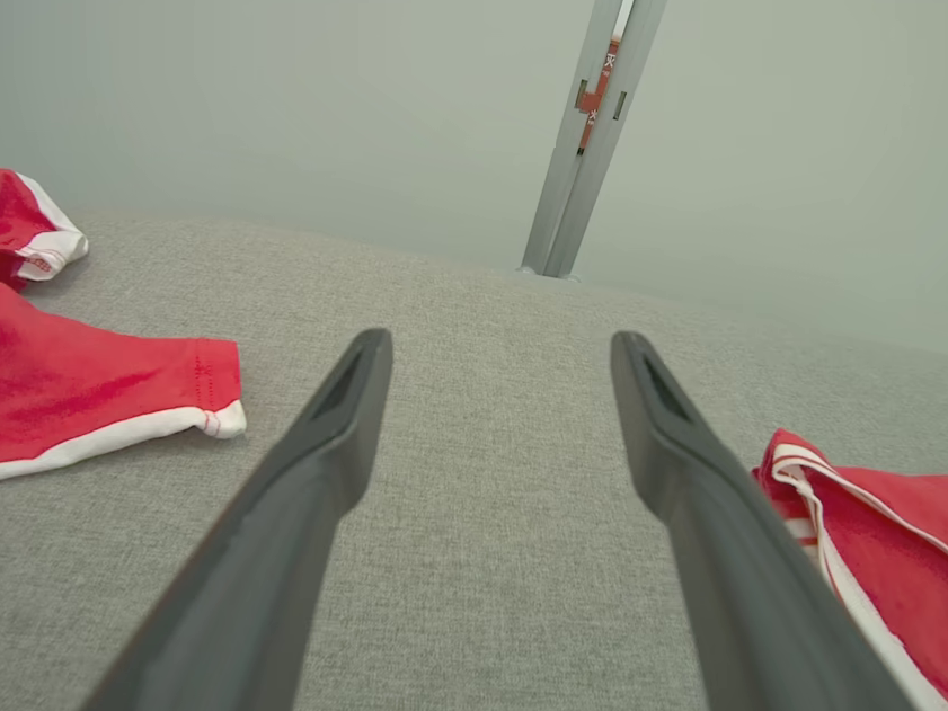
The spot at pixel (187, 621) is 5.4 inches above the table.
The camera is 7.9 inches above the table.
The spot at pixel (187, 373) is 0.8 inches above the table.
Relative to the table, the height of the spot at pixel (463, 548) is 0.0 inches.
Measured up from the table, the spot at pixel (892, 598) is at 1.0 inches.
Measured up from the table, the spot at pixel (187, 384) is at 0.8 inches.
